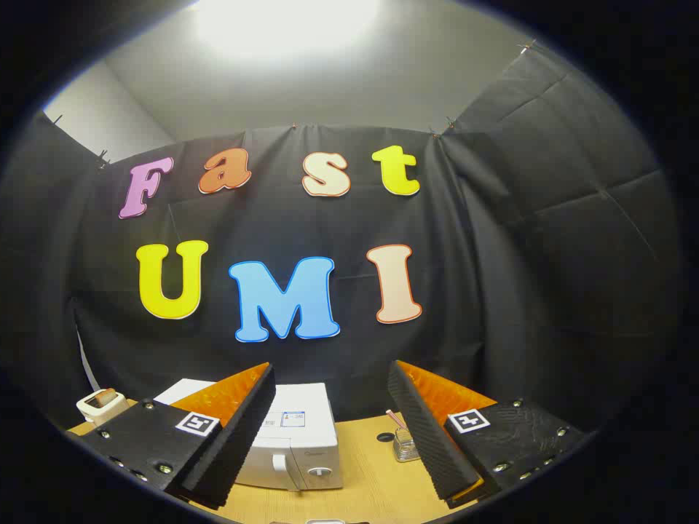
Input: From the camera, how far is the white microwave @ (298, 444)?
(a) 58 cm (b) 26 cm (c) 39 cm
Output: (b)
Input: What's the camera depth reading for the spot at pixel (313, 236)?
(a) 79 cm (b) 52 cm
Output: (a)
Input: 50 cm: is the spot at pixel (218, 149) farther than that from the camera?
(a) Yes (b) No
Output: (a)
Input: How far off is the spot at pixel (431, 246) from whoever took this picture?
(a) 84 cm (b) 174 cm (c) 41 cm
Output: (a)
Input: Hey, which is nearer the camera, the spot at pixel (273, 423) or the spot at pixel (248, 287)?
(a) the spot at pixel (273, 423) (b) the spot at pixel (248, 287)
Output: (a)
Input: I'd like the distance from the camera to the spot at pixel (196, 340).
(a) 127 cm (b) 64 cm (c) 251 cm
Output: (b)
